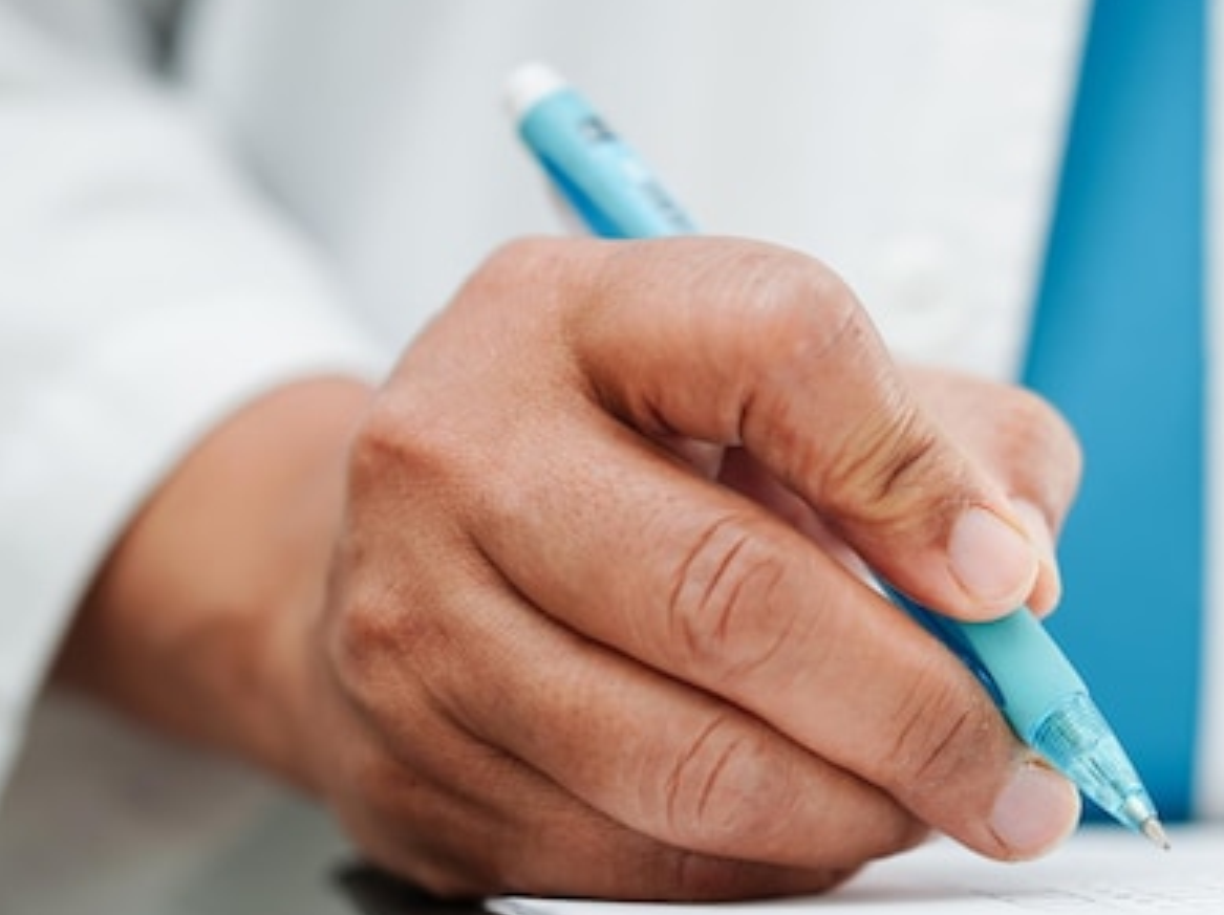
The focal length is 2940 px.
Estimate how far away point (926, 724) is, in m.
0.378
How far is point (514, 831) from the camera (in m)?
0.405
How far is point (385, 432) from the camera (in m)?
0.402
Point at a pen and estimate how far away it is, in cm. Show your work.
Position in the image: (976, 646)
Edge pixels: (511, 73), (1165, 847)
Apparent size = sqrt((1165 - 511)^2 + (847 - 73)^2) = 1013 px
Real size: about 13.2 cm
Depth = focal length * real size / apparent size = 2940 * 13.2 / 1013 = 38.3 cm
